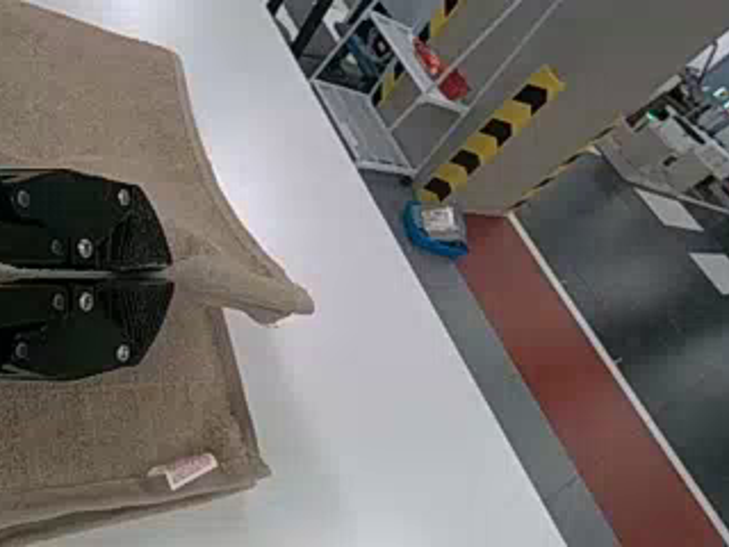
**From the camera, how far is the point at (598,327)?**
Roughly 2884 millimeters from the viewpoint.

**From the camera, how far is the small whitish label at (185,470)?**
Roughly 271 millimeters from the viewpoint.

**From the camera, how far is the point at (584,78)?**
Roughly 2069 millimeters from the viewpoint.

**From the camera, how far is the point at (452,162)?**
Roughly 2318 millimeters from the viewpoint.

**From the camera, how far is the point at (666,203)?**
Roughly 6518 millimeters from the viewpoint.

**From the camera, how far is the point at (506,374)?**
Roughly 2041 millimeters from the viewpoint.

